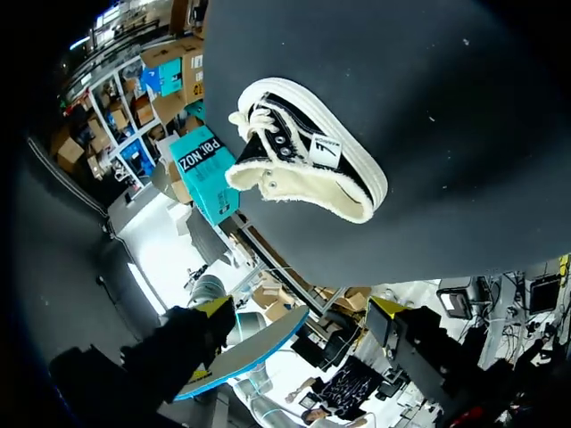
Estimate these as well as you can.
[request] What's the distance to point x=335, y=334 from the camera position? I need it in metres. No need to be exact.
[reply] 2.21 metres
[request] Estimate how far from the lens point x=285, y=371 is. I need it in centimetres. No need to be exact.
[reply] 265 centimetres
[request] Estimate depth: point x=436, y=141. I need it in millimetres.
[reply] 132 millimetres
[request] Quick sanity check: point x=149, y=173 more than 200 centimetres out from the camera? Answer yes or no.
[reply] yes
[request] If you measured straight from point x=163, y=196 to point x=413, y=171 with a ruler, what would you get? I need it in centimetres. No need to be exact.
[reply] 426 centimetres
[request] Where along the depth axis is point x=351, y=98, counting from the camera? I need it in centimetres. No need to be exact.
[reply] 17 centimetres
